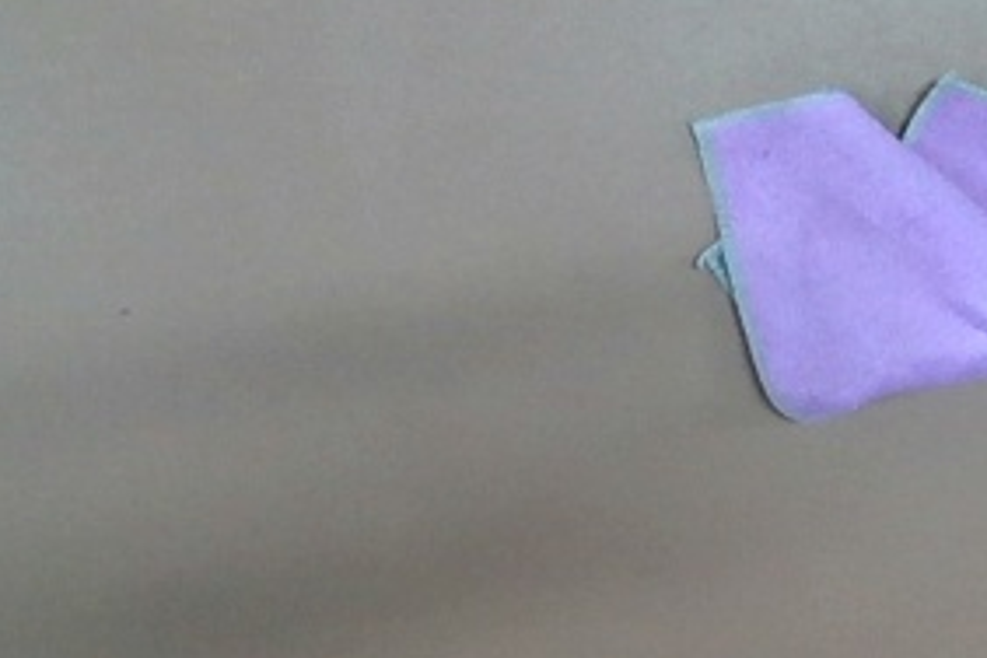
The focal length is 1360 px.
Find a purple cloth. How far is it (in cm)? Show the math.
Location: (981, 243)
Edge pixels: (917, 108), (973, 375)
Apparent size = √((973 - 917)² + (375 - 108)²) = 273 px
Physical size ≈ 11.6 cm
Distance from the camera = focal length × physical size / apparent size = 1360 × 11.6 / 273 = 57.8 cm
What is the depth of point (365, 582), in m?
0.620
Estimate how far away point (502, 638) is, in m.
0.625
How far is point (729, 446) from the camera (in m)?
0.603
